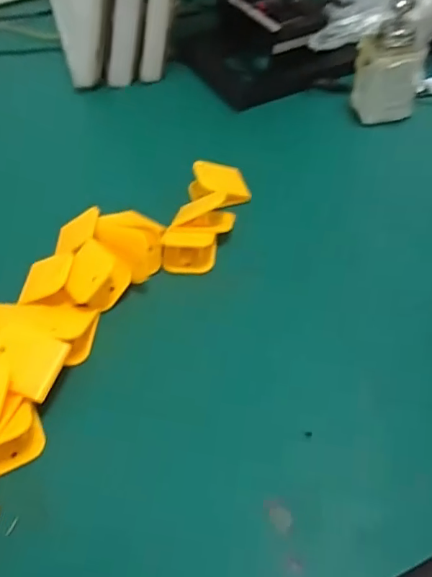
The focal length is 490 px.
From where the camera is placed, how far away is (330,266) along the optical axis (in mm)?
620

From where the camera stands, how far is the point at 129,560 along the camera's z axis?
1.393 ft

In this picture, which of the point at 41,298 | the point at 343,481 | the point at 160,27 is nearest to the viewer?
the point at 41,298

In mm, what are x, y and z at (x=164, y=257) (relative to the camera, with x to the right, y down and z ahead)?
(-48, -28, 449)

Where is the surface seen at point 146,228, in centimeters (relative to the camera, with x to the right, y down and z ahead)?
(-6.3, -5.3, 43.6)

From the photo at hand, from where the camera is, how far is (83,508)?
424mm

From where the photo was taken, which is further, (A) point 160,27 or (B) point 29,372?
(A) point 160,27

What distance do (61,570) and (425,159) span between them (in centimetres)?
55.5

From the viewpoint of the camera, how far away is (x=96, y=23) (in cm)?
60.6

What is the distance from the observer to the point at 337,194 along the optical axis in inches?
24.36

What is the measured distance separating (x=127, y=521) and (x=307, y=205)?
422mm

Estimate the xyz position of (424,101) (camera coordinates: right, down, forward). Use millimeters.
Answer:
(238, -213, 589)

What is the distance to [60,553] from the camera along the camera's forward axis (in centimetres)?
39.9

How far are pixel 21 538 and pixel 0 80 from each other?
2.018 ft

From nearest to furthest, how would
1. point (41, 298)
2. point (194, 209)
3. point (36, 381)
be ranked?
1. point (36, 381)
2. point (41, 298)
3. point (194, 209)

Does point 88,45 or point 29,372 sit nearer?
point 29,372

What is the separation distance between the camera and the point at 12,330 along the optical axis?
0.371 m

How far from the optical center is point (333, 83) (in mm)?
640

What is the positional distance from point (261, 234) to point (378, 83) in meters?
0.213

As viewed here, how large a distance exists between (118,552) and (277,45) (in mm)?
571

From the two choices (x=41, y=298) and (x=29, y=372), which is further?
(x=41, y=298)

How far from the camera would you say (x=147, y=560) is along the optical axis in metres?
0.431

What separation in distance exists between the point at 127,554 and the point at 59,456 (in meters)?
0.108
